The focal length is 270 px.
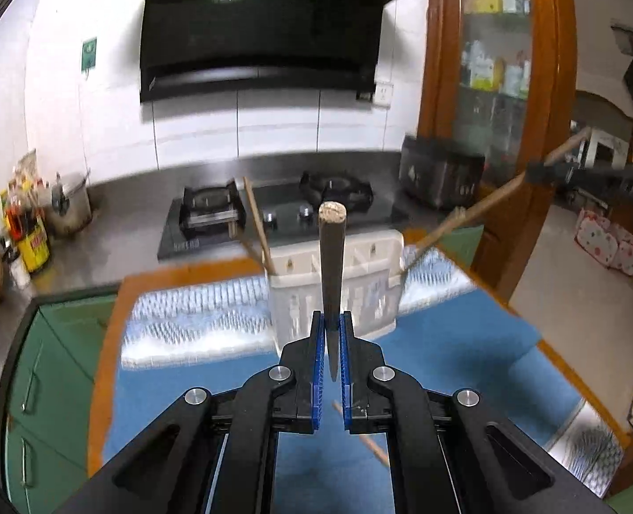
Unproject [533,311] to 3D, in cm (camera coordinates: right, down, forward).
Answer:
(157.7, 41.6, 151.3)

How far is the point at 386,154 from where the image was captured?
117.7cm

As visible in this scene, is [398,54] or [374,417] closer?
[374,417]

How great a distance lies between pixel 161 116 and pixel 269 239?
0.655m

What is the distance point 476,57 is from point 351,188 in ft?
2.734

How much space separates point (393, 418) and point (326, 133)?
1.139 meters

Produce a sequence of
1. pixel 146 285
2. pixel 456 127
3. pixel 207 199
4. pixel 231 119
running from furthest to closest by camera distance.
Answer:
pixel 456 127 → pixel 231 119 → pixel 207 199 → pixel 146 285

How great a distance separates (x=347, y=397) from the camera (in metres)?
0.074

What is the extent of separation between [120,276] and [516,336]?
2.773 feet

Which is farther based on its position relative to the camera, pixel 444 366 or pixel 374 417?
pixel 444 366

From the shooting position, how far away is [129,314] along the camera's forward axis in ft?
1.372

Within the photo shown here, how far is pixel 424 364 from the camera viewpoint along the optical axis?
0.354m

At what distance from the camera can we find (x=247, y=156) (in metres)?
0.980

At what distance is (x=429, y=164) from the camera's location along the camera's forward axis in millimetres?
839

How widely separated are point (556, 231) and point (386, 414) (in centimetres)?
420.7

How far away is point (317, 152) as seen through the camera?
3.496 ft

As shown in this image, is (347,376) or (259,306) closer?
(347,376)

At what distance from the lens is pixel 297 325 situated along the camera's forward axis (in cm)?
33.9

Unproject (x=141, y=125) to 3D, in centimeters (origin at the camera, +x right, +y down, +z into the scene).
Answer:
(-65.8, -47.5, 77.1)

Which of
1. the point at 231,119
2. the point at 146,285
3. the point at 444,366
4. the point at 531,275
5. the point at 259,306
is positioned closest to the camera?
the point at 444,366

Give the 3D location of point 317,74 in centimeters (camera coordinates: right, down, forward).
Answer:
(-0.7, -67.6, 85.1)

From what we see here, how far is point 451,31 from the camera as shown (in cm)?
79.2

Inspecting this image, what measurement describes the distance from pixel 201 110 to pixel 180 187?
0.301m
